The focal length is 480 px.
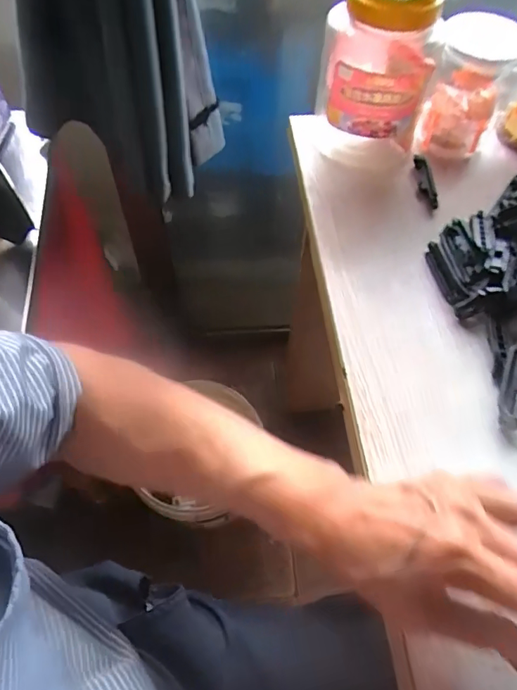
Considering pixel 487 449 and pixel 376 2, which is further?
pixel 376 2

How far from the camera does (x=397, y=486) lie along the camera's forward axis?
0.305m

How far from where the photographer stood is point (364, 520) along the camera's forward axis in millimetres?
283

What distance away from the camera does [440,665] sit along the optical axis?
298 mm

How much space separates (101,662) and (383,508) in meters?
0.221

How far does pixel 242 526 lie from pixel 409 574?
804mm

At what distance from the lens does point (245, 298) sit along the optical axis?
142.2 cm

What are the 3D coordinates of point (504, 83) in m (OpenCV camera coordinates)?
(0.251, -0.266, 0.496)

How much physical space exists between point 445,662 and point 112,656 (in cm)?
22.4

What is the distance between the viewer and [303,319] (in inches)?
47.43

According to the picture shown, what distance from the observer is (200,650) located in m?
0.434

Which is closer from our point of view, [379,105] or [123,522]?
[379,105]

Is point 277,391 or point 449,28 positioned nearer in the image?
point 449,28

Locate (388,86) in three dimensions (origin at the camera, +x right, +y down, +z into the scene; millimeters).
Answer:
(121, -241, 455)

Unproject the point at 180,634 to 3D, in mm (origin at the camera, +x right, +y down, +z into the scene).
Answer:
(-70, 260, 428)

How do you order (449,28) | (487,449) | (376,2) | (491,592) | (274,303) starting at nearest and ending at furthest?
(491,592) → (487,449) → (376,2) → (449,28) → (274,303)

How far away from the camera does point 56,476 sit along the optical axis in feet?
3.194

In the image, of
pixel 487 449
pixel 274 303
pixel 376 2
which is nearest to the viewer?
pixel 487 449

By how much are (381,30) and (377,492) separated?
1.377ft

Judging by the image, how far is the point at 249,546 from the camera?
1009mm

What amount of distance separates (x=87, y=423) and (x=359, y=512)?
7.40 inches

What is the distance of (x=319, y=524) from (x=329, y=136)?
43.6 cm

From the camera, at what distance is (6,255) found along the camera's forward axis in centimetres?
56.0
